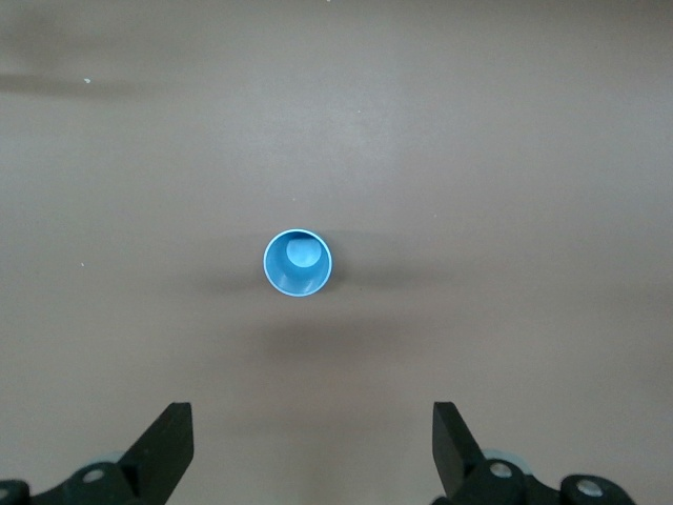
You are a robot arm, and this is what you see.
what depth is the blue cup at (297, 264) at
57.7cm from the camera.

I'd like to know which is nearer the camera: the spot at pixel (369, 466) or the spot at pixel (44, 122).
That would be the spot at pixel (44, 122).

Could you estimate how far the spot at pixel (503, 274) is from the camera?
That's 58.5cm.

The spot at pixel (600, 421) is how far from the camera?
About 63.2cm from the camera.

